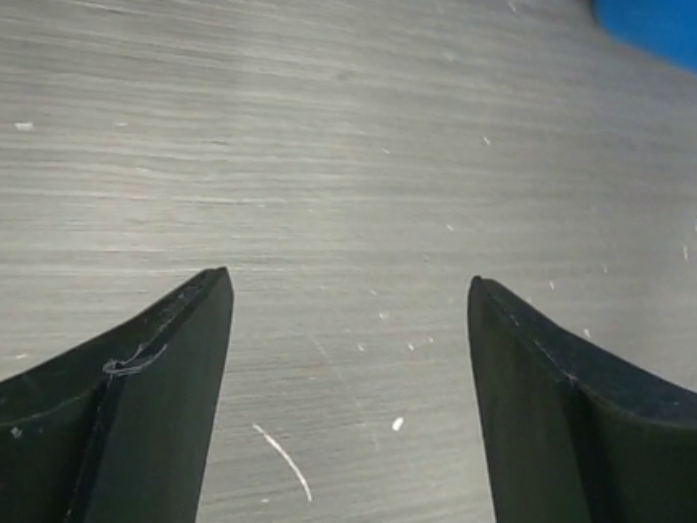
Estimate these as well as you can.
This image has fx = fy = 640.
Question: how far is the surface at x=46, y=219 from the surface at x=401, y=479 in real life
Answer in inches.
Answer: roughly 11.2 inches

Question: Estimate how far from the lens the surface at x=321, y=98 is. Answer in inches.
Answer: roughly 11.7 inches

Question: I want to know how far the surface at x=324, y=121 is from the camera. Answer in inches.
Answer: roughly 11.9 inches

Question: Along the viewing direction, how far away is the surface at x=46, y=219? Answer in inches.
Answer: roughly 10.7 inches

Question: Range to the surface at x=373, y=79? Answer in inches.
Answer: roughly 11.9 inches

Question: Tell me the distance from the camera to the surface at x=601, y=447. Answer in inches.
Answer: roughly 2.9 inches

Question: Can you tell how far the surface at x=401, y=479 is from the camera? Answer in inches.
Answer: roughly 17.2 inches

